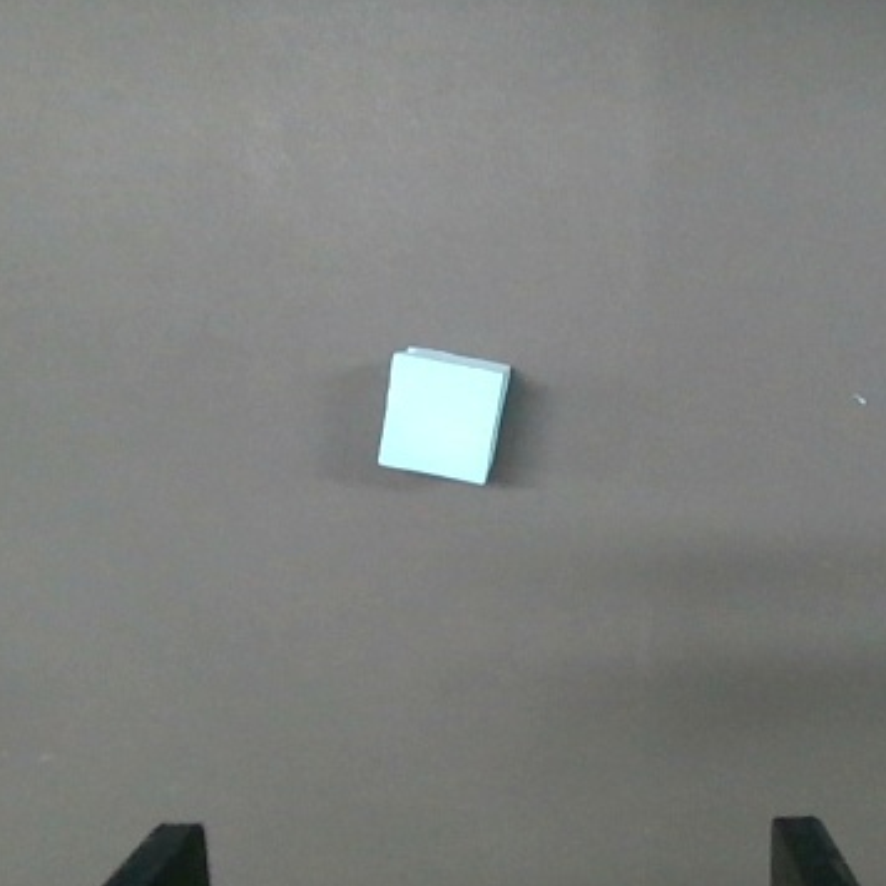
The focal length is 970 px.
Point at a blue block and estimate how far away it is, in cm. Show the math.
Pixel: (444, 396)
Edge pixels: (430, 475), (453, 355)
Span in the image = √((453 - 430)² + (475 - 355)²) = 122 px
Real span ≈ 6.3 cm
Distance from the camera = focal length × real span / span in the image = 970 × 6.3 / 122 = 50.1 cm
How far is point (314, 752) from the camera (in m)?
0.61
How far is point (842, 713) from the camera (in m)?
0.60
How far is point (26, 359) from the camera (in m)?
0.55
